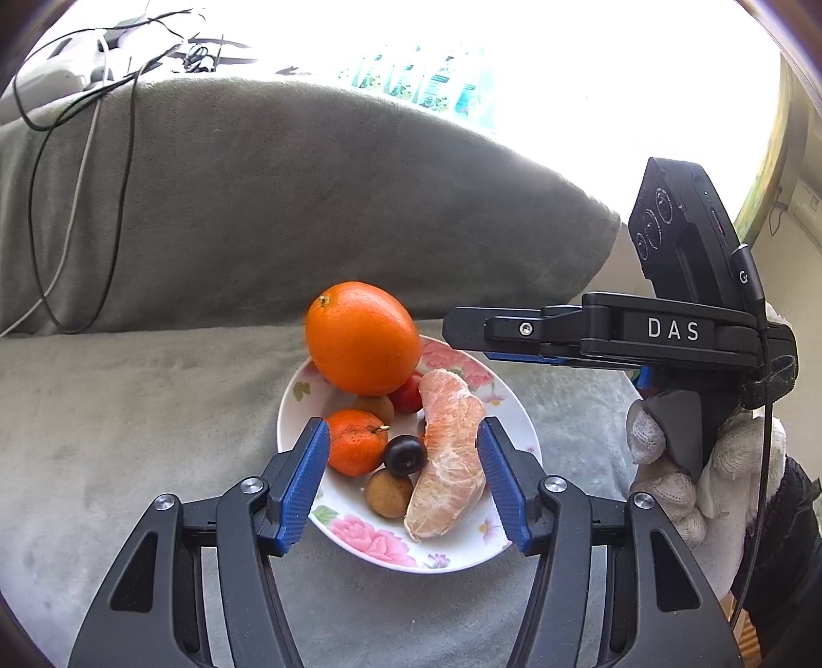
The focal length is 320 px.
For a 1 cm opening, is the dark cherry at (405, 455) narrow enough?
No
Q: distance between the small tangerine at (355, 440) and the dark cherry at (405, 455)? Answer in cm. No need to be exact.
Just about 3 cm.
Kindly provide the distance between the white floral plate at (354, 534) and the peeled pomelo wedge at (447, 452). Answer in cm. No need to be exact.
Somewhere around 6 cm.
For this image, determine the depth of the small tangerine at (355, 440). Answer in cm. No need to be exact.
Approximately 16 cm.
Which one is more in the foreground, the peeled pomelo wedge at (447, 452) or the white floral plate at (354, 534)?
Should be the white floral plate.
